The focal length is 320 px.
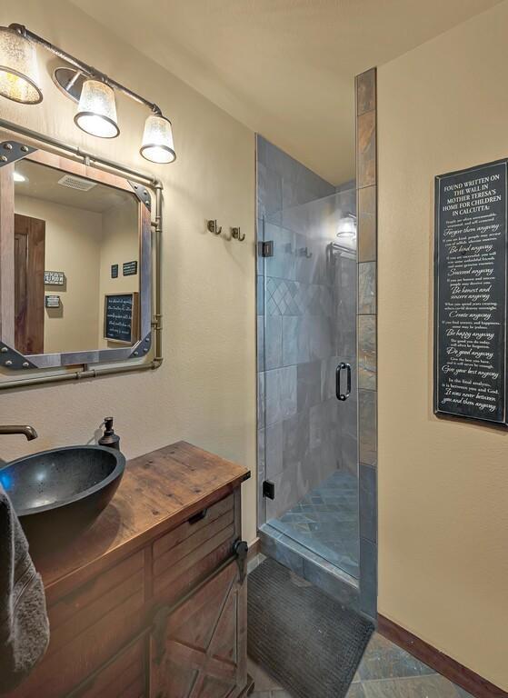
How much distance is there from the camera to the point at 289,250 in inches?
88.5

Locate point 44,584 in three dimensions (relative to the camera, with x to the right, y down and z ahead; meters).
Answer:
(-0.45, 0.50, 0.69)

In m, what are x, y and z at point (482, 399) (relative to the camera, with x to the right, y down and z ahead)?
(0.88, 0.19, 1.25)

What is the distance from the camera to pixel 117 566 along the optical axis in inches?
32.7

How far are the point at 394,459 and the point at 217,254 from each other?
1349 millimetres

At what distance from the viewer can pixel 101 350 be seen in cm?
128

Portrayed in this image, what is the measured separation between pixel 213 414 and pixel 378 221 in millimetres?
1264

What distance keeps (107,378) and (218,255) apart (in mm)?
869

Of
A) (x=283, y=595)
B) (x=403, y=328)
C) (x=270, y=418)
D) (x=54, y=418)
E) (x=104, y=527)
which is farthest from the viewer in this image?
(x=270, y=418)

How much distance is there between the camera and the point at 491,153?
1210mm

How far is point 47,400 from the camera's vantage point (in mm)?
1147

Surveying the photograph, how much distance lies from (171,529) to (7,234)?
3.45ft

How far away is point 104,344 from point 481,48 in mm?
1831

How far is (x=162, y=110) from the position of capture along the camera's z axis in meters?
1.48

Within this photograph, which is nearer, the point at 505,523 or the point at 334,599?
the point at 505,523

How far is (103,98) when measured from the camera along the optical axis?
1.08 meters

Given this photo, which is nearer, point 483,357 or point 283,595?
point 483,357

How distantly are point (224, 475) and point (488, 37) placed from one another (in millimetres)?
1896

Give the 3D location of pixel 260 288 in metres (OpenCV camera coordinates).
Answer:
(0.04, -0.38, 2.04)

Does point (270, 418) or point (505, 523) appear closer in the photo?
point (505, 523)

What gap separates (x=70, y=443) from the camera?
1.21 m

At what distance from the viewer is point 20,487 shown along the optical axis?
3.06 feet

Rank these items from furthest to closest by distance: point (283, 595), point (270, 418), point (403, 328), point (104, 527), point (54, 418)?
point (270, 418) → point (283, 595) → point (403, 328) → point (54, 418) → point (104, 527)
